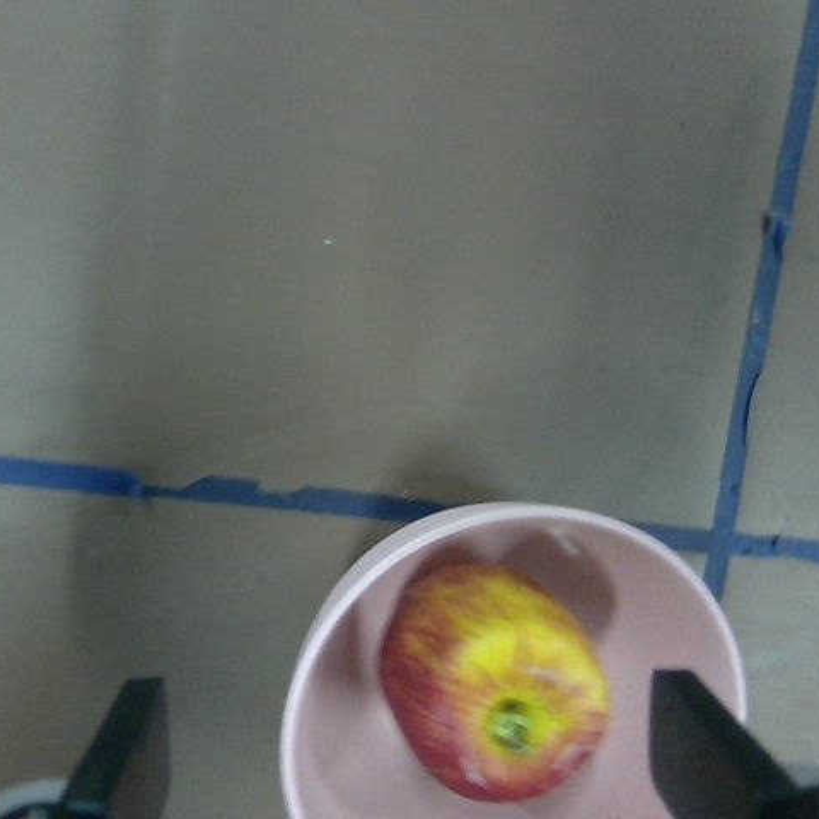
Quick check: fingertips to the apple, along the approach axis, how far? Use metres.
0.077 m.
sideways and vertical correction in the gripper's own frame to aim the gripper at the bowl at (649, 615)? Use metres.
Right 0.094 m, down 0.025 m.
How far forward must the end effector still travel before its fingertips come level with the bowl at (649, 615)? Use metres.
0.111 m.
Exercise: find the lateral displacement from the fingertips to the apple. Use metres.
Right 0.034 m.
